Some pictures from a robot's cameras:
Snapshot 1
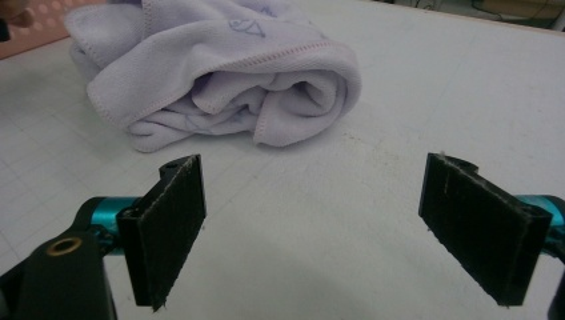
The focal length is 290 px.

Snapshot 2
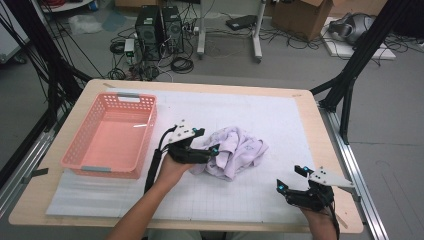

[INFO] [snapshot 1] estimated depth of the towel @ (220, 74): 184 millimeters
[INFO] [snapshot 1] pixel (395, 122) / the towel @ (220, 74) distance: 137 millimeters
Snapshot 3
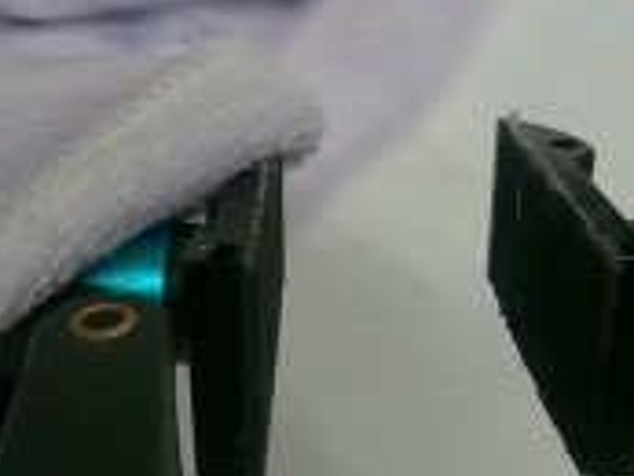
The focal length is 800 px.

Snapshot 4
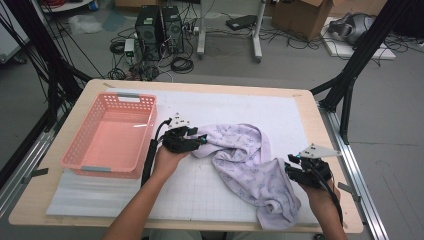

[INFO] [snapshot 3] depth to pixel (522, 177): 96 millimeters
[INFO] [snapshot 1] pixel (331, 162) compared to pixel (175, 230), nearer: pixel (175, 230)
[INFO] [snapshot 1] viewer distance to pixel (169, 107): 205 millimeters
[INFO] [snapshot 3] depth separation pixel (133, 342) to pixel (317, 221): 123 millimeters
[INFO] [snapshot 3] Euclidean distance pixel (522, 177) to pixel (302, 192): 103 millimeters
